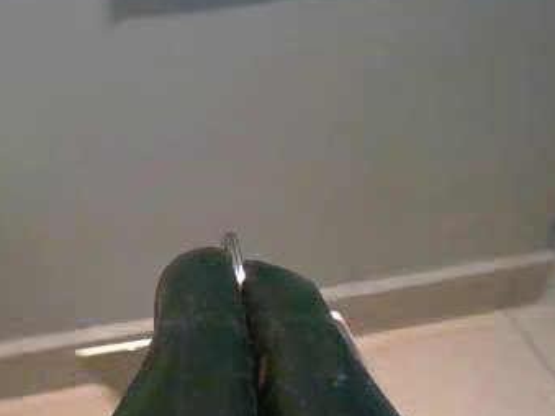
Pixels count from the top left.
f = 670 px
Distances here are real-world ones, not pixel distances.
Pixel (216, 271) lies at a distance from pixel (329, 328) of about 19 millimeters.
The depth of pixel (329, 328) is 74 millimeters.
Checking pixel (293, 352) against pixel (20, 398), the farther from the camera turns out to be pixel (20, 398).
The estimated depth of pixel (216, 271) from the camera is 86 millimeters.
The 3D distance between pixel (20, 398) and pixel (549, 45) comes to 787 millimeters.
The additional distance from the camera to pixel (509, 220), beyond pixel (549, 45), is 154 millimeters.
